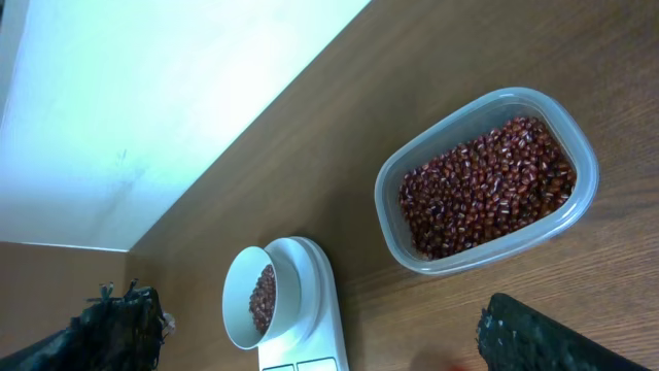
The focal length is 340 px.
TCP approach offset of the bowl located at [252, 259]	295mm.
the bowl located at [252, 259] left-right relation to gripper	Left.
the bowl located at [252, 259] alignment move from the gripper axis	101mm left, 206mm down.
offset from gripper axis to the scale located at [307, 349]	25mm left, 278mm down.
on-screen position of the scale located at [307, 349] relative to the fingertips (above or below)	Below.
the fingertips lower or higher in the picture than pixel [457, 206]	Lower.
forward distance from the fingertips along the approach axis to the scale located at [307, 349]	212mm.
